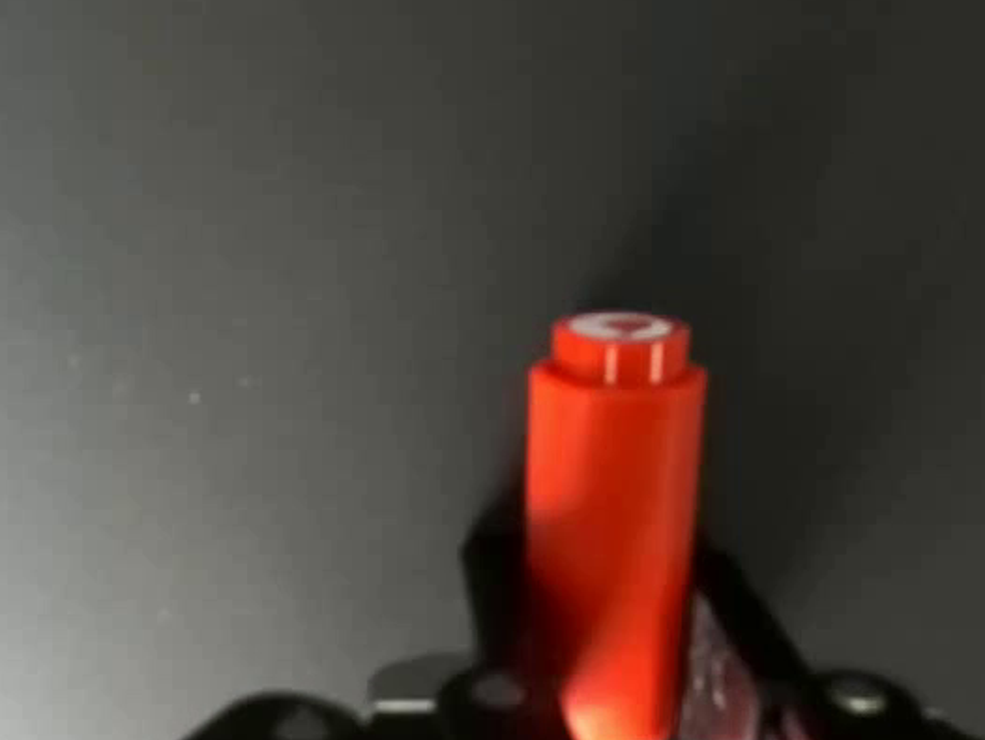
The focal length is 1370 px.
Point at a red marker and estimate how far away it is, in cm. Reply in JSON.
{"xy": [615, 388], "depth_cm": 14.7}
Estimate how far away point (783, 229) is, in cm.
15.8
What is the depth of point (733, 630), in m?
0.146
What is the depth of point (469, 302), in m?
0.159
